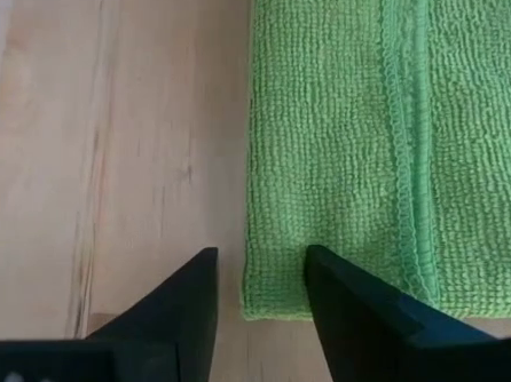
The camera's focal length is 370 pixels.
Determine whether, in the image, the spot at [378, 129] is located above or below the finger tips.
Above.

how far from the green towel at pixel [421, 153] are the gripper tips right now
0.056 metres.

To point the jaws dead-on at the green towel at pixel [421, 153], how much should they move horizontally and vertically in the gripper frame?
0.046 metres to the right, 0.031 metres up.

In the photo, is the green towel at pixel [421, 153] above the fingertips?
Yes.

